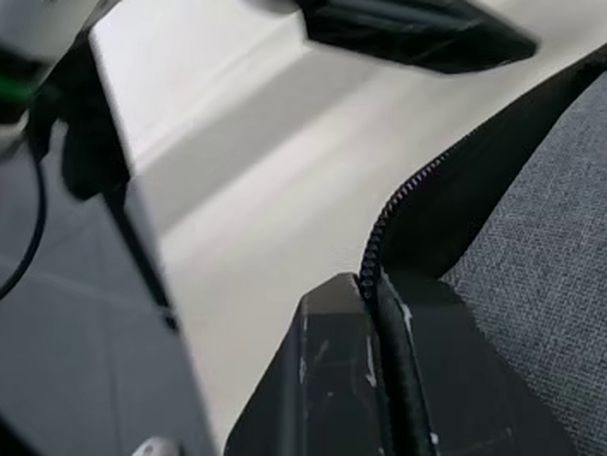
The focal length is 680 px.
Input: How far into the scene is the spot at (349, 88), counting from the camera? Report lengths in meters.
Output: Approximately 0.366 m.
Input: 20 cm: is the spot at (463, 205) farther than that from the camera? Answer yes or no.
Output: no
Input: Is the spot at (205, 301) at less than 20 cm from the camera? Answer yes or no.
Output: no
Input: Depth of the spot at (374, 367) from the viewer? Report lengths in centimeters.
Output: 6.8 cm or so.
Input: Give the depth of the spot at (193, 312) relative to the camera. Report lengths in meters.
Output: That's 0.325 m.
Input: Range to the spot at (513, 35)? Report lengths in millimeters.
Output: 208 mm, roughly.
